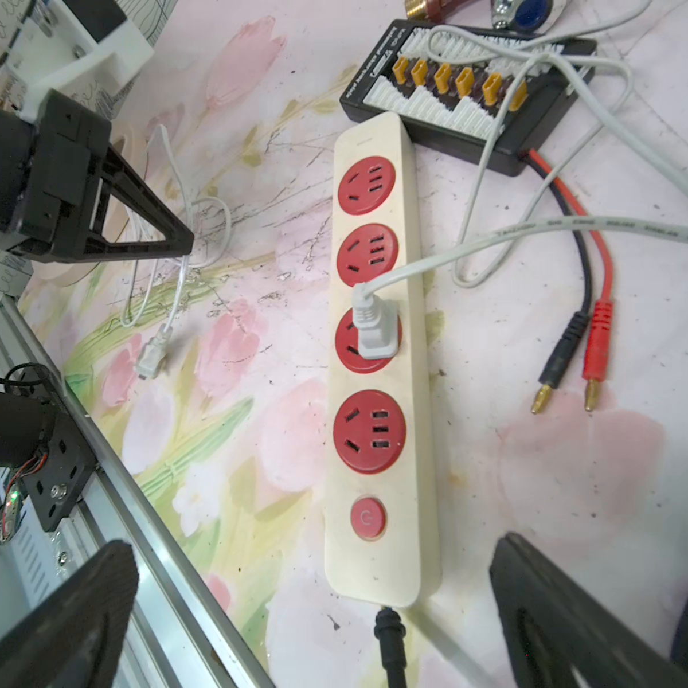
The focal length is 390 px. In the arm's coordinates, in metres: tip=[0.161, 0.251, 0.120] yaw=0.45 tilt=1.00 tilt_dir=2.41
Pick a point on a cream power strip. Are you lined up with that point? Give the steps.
Cream power strip: pixel (413, 382)
Going straight down, the gripper lands at: (413, 544)
Gap right in the picture ~ 0.007 m
Gap up in the picture ~ 0.064 m
Picture right, in the arm's axes = (cos(yaw), sin(yaw)) = (cos(0.45), sin(0.45)) = (0.900, 0.435)
Picture up, in the arm's axes = (-sin(yaw), cos(yaw)) = (-0.435, 0.900)
Move = gap right * picture right + gap up * picture up = 0.007 * (0.900, 0.435) + 0.064 * (-0.435, 0.900) = (-0.022, 0.061) m
Goal = tip + move = (0.161, 0.251) + (-0.022, 0.061) = (0.139, 0.312) m
Length of the move = sqrt((-0.022)**2 + 0.061**2) = 0.065 m
Lined up (within 0.02 m)? 0.065 >= 0.02, so no
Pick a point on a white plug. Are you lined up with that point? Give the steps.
White plug: pixel (375, 328)
Going straight down, the gripper lands at: (413, 544)
Gap right in the picture ~ -0.002 m
Gap up in the picture ~ 0.084 m
Picture right, in the arm's axes = (cos(yaw), sin(yaw)) = (cos(0.45), sin(0.45)) = (0.900, 0.435)
Picture up, in the arm's axes = (-sin(yaw), cos(yaw)) = (-0.435, 0.900)
Move = gap right * picture right + gap up * picture up = -0.002 * (0.900, 0.435) + 0.084 * (-0.435, 0.900) = (-0.038, 0.075) m
Goal = tip + move = (0.161, 0.251) + (-0.038, 0.075) = (0.123, 0.326) m
Length of the move = sqrt((-0.038)**2 + 0.075**2) = 0.084 m
Lined up (within 0.02 m)? 0.084 >= 0.02, so no
